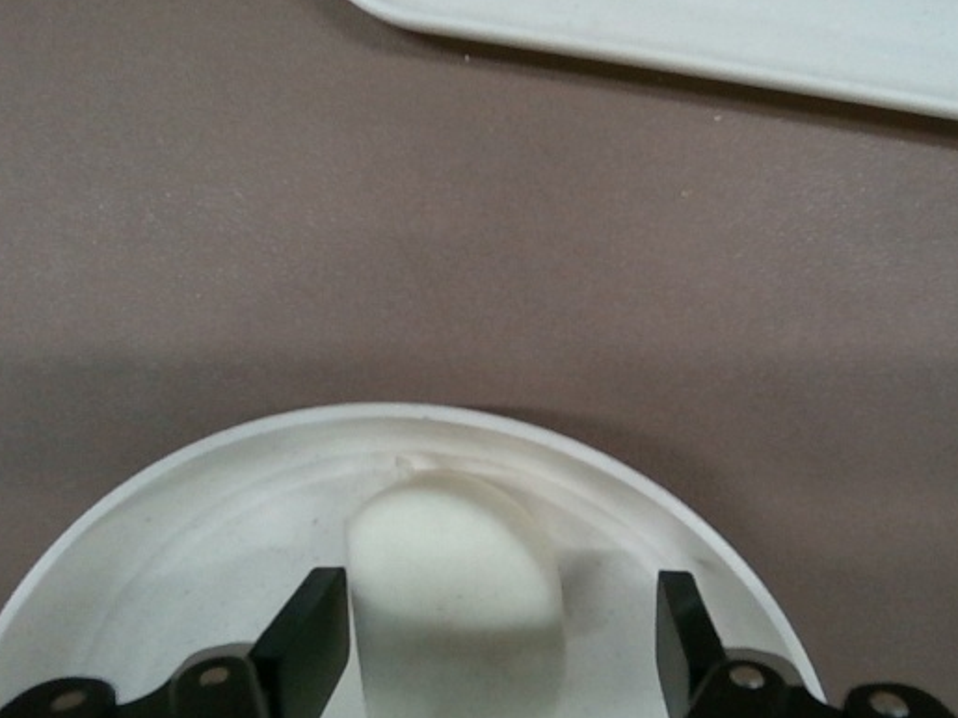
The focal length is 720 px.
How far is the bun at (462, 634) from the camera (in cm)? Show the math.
Real size: about 4.1 cm
Edge pixels: (357, 648), (564, 621)
Size in the image = sqrt((564 - 357)^2 + (648 - 621)^2) = 209 px
Depth = focal length * real size / size in the image = 720 * 4.1 / 209 = 14.1 cm
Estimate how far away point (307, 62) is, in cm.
17.0
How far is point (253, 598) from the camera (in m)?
0.174
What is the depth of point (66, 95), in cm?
17.1
